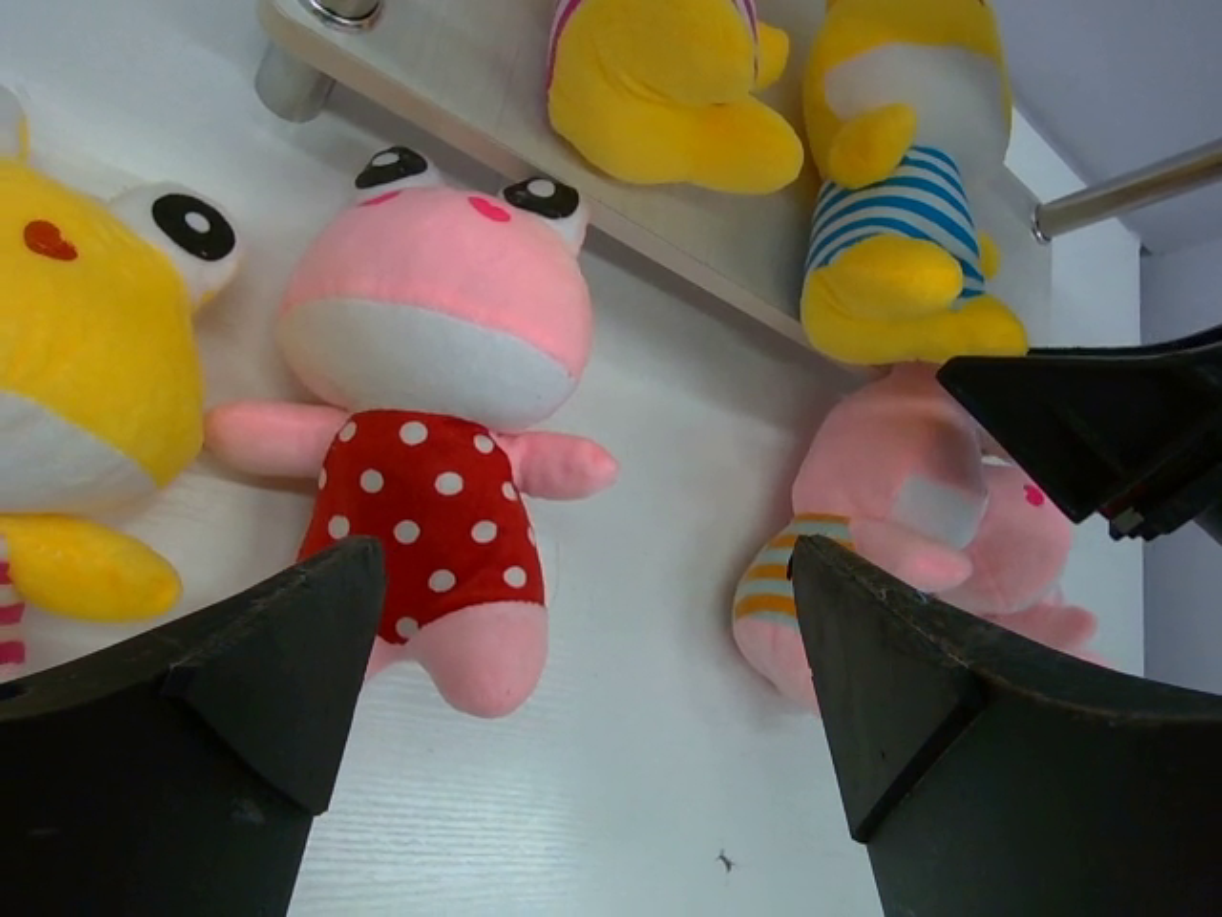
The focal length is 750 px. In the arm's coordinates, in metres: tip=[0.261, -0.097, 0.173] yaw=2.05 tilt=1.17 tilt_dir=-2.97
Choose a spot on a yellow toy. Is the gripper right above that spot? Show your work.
Yellow toy: pixel (652, 81)
Spot straight below the gripper: (403, 572)
Gap right in the image ≈ 0.049 m
Gap up in the image ≈ 0.154 m
Image right, in the arm's axes = (cos(yaw), sin(yaw)) = (cos(2.05), sin(2.05)) = (-0.461, 0.887)
Image up, in the arm's axes = (-sin(yaw), cos(yaw)) = (-0.887, -0.461)
Move = gap right * image right + gap up * image up = 0.049 * (-0.461, 0.887) + 0.154 * (-0.887, -0.461) = (-0.159, -0.028) m
New position = tip + move = (0.261, -0.097) + (-0.159, -0.028) = (0.102, -0.125) m
Length of the move = sqrt((-0.159)^2 + (-0.028)^2) = 0.161 m
Lined up (within 0.02 m)? 0.161 >= 0.02, so no
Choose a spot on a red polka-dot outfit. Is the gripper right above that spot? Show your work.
Red polka-dot outfit: pixel (422, 482)
Spot straight below the gripper: (403, 572)
Gap right in the image ≈ 0.002 m
Gap up in the image ≈ 0.027 m
Image right, in the arm's axes = (cos(yaw), sin(yaw)) = (cos(2.05), sin(2.05)) = (-0.461, 0.887)
Image up, in the arm's axes = (-sin(yaw), cos(yaw)) = (-0.887, -0.461)
Move = gap right * image right + gap up * image up = 0.002 * (-0.461, 0.887) + 0.027 * (-0.887, -0.461) = (-0.025, -0.011) m
New position = tip + move = (0.261, -0.097) + (-0.025, -0.011) = (0.236, -0.108) m
Length of the move = sqrt((-0.025)^2 + (-0.011)^2) = 0.027 m
Lined up (within 0.02 m)? 0.027 >= 0.02, so no
